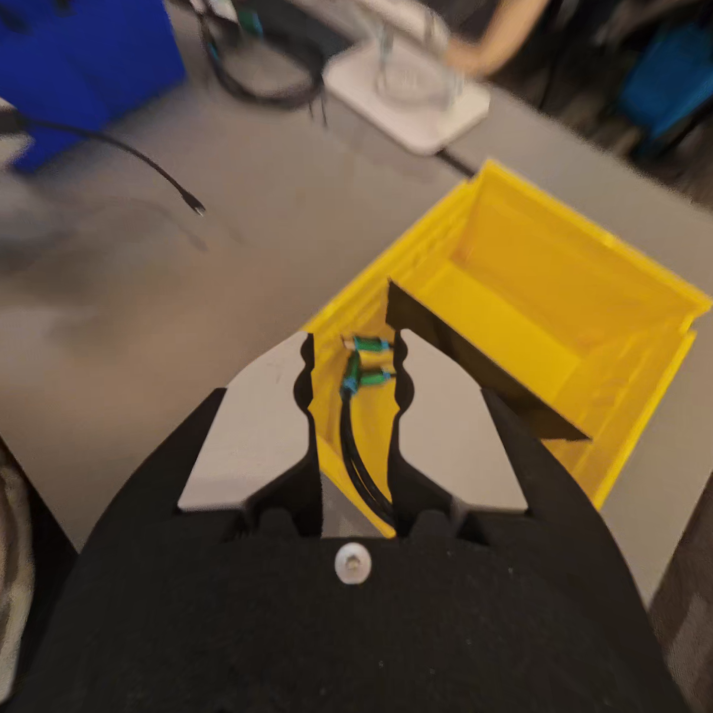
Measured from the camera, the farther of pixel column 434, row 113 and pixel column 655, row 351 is pixel column 434, row 113.
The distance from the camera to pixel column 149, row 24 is 37.9 centimeters.
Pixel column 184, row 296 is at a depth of 33.5 centimeters.
